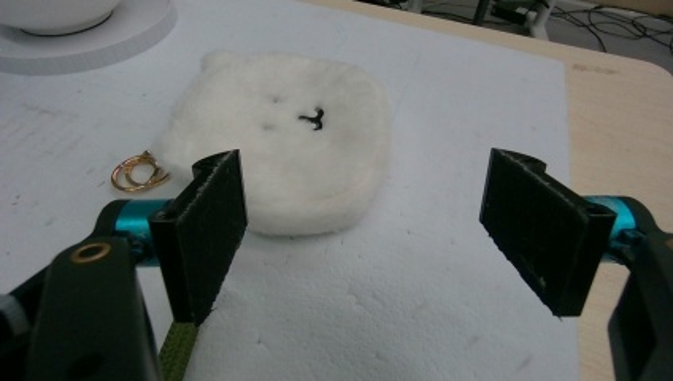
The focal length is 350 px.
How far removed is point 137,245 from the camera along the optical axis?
7.7 cm

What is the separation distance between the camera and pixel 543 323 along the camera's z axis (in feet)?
0.523

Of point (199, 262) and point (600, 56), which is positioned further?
point (600, 56)

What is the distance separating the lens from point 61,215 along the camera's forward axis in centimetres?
18.9

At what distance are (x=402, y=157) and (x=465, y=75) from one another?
117 mm

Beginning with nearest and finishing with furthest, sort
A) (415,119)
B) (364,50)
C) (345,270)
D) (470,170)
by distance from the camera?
(345,270)
(470,170)
(415,119)
(364,50)

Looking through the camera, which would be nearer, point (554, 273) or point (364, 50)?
point (554, 273)

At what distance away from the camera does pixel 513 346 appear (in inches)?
6.01

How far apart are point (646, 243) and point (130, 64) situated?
13.30 inches

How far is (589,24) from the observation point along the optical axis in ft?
5.553

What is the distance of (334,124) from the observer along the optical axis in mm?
222

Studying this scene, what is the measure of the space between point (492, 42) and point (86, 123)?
0.349 metres

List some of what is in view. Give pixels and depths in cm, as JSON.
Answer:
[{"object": "gold clasp", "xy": [137, 172], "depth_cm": 21.0}, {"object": "fluffy pouch", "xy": [289, 156], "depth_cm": 20.4}]

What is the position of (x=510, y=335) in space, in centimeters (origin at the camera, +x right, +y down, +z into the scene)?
(7.9, 6.6, 15.6)

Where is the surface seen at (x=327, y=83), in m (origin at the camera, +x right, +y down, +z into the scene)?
(-0.006, -0.075, 0.244)

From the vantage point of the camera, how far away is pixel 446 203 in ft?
0.662

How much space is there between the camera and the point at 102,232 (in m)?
0.077

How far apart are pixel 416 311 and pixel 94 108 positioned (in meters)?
0.257
